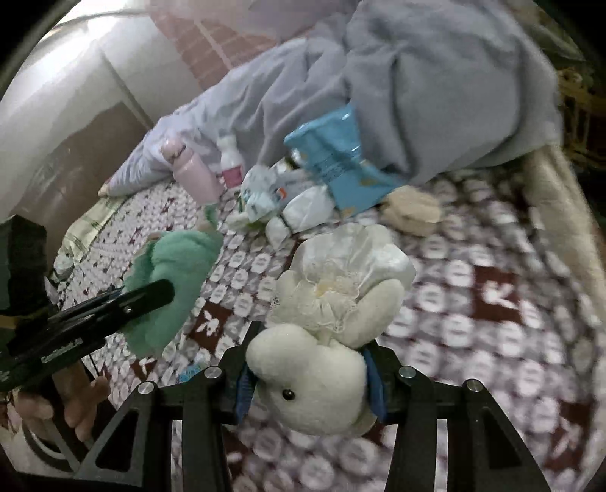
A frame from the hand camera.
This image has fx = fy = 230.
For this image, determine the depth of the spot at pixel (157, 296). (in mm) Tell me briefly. The distance from the camera to the spot at pixel (157, 296) is 139 mm.
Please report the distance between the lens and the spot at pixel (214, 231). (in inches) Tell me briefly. In camera coordinates, the spot at pixel (214, 231) has a depth of 6.7 in.
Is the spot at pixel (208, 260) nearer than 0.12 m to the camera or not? no
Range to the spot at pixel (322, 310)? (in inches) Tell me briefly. The camera is separated from the spot at pixel (322, 310) by 3.9 in.
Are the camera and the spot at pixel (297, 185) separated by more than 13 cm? yes
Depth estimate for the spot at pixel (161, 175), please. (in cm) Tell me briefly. The spot at pixel (161, 175) has a depth from the camera of 71.8 cm.
